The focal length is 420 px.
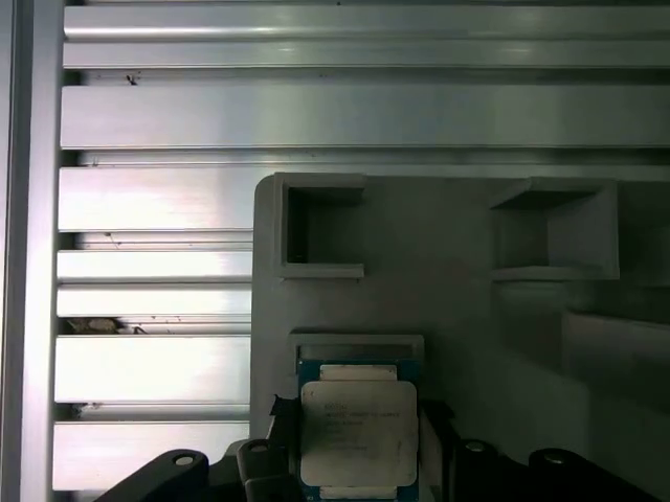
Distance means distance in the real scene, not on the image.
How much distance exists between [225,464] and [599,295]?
0.174m

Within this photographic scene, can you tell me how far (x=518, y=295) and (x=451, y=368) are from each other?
0.045 m

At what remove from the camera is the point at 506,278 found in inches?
6.92

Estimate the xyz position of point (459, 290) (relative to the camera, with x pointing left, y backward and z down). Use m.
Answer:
(-0.057, -0.187, 0.015)

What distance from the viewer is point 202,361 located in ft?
0.630

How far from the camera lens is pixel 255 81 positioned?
0.200 m

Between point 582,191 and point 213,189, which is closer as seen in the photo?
point 582,191

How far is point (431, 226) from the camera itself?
7.43 inches

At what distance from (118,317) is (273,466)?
129mm

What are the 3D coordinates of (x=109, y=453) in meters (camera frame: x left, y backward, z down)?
(0.104, -0.190, 0.091)

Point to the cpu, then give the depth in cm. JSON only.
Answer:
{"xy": [358, 431], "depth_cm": 15.1}

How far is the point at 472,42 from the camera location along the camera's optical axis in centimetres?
20.0

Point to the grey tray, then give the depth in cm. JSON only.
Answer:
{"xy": [461, 315], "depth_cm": 18.7}

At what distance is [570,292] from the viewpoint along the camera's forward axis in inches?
7.40

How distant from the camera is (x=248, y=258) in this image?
0.194 meters

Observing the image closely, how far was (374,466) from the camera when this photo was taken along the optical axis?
0.495 feet

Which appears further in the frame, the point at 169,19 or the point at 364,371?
the point at 169,19

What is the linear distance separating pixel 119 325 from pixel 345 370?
0.375 ft
